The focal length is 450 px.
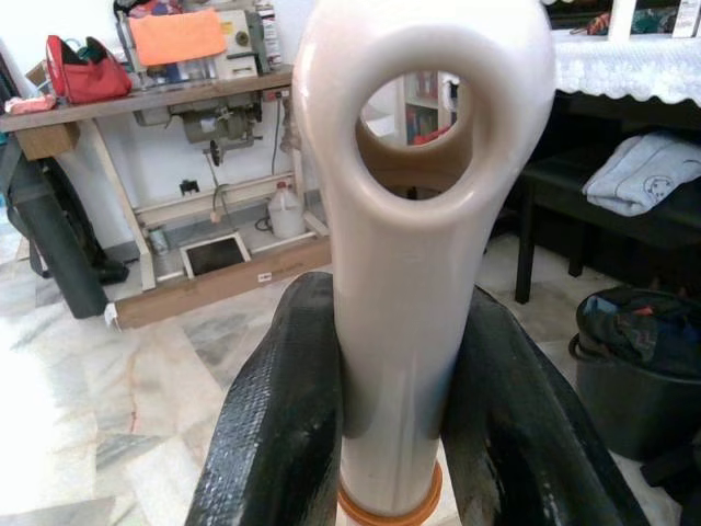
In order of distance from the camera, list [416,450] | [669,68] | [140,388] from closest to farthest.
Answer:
[416,450], [669,68], [140,388]

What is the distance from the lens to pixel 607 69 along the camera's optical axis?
100.9cm

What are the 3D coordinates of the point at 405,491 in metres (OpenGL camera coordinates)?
(0.010, -0.046, -0.090)

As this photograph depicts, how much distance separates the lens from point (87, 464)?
106.4 cm

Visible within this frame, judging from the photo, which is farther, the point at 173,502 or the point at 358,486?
the point at 173,502

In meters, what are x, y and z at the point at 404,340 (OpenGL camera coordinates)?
(0.007, -0.011, -0.064)

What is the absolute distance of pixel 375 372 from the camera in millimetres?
69

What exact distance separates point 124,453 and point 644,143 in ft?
4.666

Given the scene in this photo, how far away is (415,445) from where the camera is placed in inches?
3.20

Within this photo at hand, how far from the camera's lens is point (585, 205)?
1.067 meters

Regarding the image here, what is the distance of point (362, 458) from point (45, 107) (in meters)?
1.577

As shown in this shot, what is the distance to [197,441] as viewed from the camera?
108.8cm

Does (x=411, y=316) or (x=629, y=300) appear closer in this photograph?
(x=411, y=316)

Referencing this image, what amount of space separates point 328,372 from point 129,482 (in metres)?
1.179

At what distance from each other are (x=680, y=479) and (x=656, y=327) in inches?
11.29

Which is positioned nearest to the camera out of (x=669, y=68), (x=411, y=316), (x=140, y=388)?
(x=411, y=316)

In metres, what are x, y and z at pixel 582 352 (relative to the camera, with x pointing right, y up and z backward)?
(0.471, -0.188, -0.931)

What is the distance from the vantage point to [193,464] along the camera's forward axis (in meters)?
1.034

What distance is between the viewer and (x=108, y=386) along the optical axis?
1.284 meters

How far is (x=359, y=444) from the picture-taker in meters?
0.082

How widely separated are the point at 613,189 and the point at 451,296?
3.506ft

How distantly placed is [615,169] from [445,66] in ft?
3.627

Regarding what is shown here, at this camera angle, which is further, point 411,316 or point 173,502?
point 173,502
